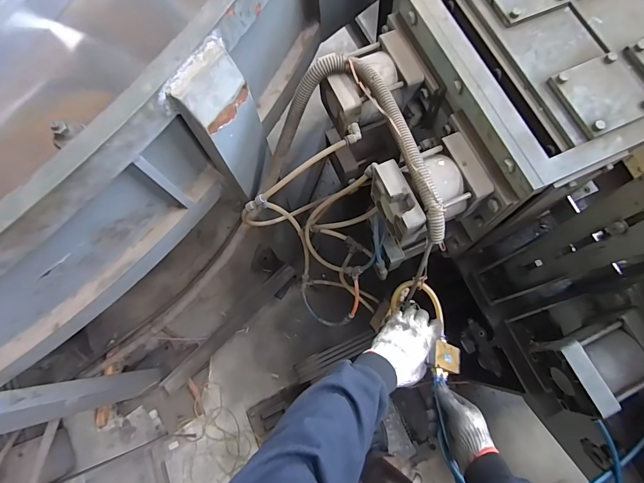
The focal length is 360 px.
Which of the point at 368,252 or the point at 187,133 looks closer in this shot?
the point at 187,133

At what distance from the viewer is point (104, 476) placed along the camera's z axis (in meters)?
1.436

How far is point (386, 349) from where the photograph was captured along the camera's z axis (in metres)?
0.559

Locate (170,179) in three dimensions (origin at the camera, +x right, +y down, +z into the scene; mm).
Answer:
(-332, -139, 834)

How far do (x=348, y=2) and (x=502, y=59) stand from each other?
1.847 feet

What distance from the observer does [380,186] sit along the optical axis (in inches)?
26.52

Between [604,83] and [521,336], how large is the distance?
636 millimetres

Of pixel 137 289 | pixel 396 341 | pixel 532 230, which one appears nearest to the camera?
pixel 396 341

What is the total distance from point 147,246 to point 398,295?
1.918 ft

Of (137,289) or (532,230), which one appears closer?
(532,230)

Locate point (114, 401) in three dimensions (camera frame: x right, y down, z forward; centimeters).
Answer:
(-83.1, 64.7, 154.0)

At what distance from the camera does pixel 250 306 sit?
1.710 metres

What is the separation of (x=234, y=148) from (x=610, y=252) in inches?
30.61

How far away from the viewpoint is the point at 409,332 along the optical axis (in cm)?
57.4

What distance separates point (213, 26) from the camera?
66.1 centimetres

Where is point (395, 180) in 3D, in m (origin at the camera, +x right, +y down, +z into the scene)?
(0.133, -0.110, 0.639)

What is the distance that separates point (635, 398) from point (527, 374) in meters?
0.228

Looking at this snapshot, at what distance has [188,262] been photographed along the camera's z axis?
1.756m

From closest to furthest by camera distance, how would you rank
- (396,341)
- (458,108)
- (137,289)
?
(396,341) → (458,108) → (137,289)

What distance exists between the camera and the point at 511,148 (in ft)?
1.929

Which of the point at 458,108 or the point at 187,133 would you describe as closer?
the point at 458,108

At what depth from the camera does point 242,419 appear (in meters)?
1.541

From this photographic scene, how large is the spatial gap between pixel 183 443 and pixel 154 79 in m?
1.431
